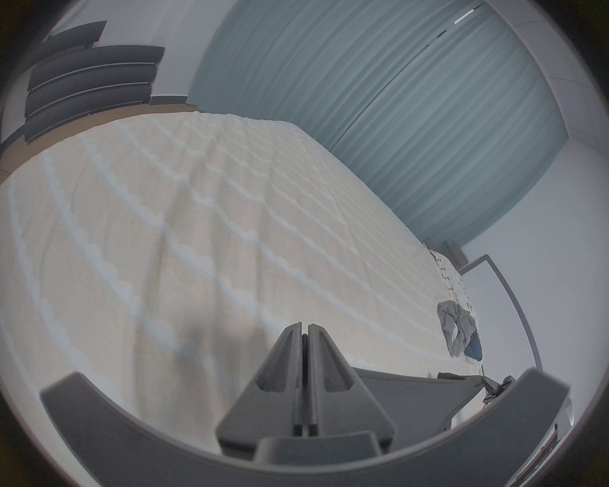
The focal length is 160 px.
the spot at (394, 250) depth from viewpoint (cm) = 57.3
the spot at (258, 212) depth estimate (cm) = 25.8
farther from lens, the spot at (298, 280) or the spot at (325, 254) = spot at (325, 254)
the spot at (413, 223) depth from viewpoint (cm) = 139.4
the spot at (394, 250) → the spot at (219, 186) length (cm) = 59.2
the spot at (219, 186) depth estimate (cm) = 23.9
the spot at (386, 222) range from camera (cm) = 74.8
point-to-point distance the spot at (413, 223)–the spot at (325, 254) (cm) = 150.7
